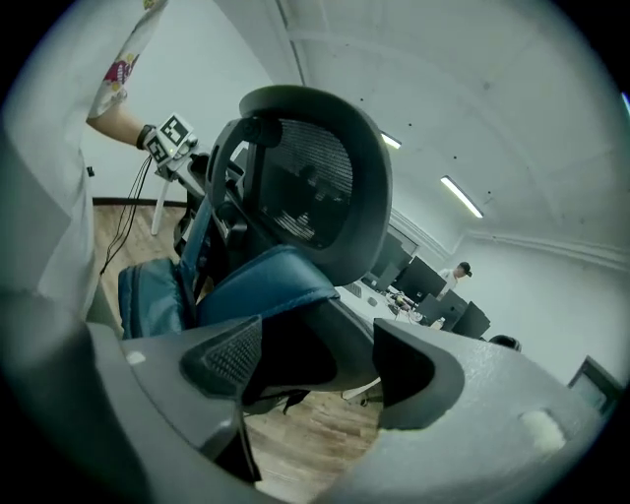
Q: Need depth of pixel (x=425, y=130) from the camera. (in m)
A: 1.780
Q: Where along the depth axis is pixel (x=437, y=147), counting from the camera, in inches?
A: 74.9
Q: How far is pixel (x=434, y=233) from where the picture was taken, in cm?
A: 291.6
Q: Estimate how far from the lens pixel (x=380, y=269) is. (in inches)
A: 38.6
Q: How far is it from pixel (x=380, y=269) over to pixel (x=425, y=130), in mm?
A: 2695
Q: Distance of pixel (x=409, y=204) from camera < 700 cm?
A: Yes
